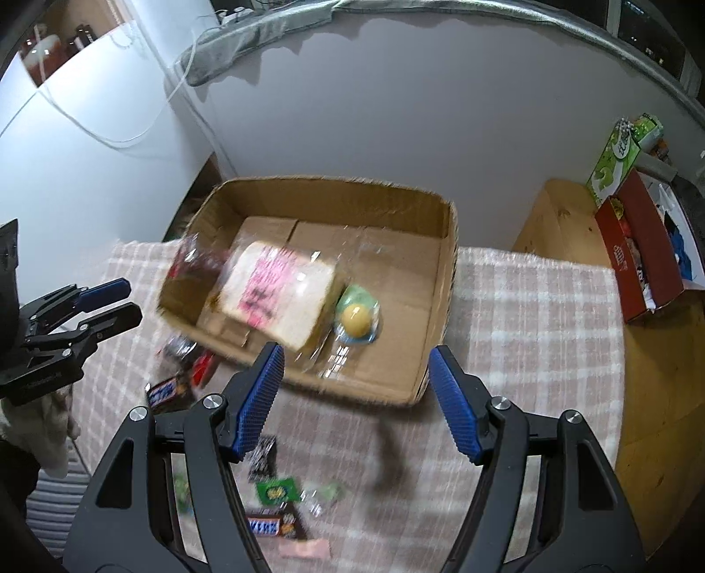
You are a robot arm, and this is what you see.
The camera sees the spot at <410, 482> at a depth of seventeen centimetres.
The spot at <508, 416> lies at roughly six centimetres from the camera.
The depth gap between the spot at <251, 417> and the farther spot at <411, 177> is sixty-two centimetres.
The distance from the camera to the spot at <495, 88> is forty centimetres.
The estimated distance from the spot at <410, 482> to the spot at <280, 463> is eleven centimetres.
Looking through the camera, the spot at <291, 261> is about twenty-three centimetres away.
